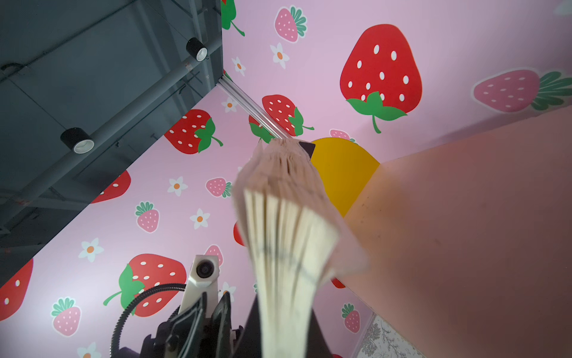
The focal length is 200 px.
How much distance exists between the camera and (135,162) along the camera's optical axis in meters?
0.681

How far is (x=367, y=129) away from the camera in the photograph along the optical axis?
518 mm

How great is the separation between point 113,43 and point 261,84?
272.7 centimetres

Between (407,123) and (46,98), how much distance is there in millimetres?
3141

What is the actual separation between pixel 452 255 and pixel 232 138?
0.725 m

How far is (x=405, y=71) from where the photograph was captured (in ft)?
1.186

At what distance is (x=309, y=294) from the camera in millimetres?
61

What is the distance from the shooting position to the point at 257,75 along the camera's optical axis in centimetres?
65.7

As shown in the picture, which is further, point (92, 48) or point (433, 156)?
point (92, 48)

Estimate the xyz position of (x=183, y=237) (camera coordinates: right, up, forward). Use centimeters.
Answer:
(-32.9, -19.6, 66.4)

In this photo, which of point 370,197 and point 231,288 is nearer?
point 370,197

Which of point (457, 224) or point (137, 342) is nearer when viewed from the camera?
point (457, 224)

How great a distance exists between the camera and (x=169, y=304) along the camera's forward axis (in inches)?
24.34

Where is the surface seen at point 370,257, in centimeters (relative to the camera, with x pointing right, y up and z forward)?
(9.5, -8.4, 21.8)

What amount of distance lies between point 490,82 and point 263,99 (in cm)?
59.6

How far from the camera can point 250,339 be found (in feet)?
0.197

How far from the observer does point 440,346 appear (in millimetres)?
111
